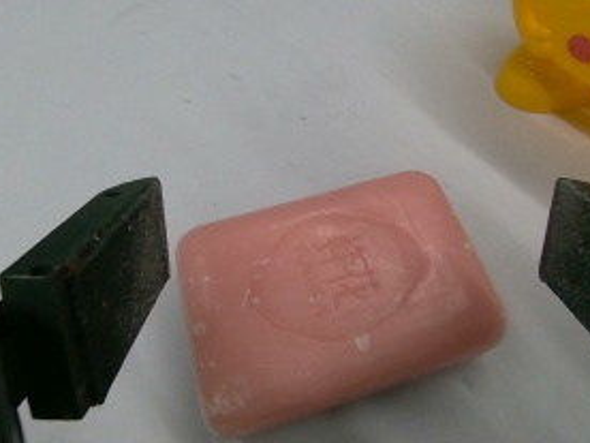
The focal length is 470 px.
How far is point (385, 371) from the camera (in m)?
0.108
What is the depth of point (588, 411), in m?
0.125
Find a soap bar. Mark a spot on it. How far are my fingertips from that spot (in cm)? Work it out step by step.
Where the fingertips would meet: at (352, 213), depth ≈ 11.2 cm
Soap bar: at (340, 296), depth ≈ 11.4 cm
Ahead = object depth - fingertip depth = 11.4 - 11.2 = 0.2 cm
Right of the fingertips ≈ -0.3 cm
Down from the fingertips ≈ 2.0 cm
Distance = √(ahead² + right² + down²) = √(0.2² + (-0.3)² + 2.0²) = 2.0 cm
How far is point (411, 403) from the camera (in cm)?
12.6
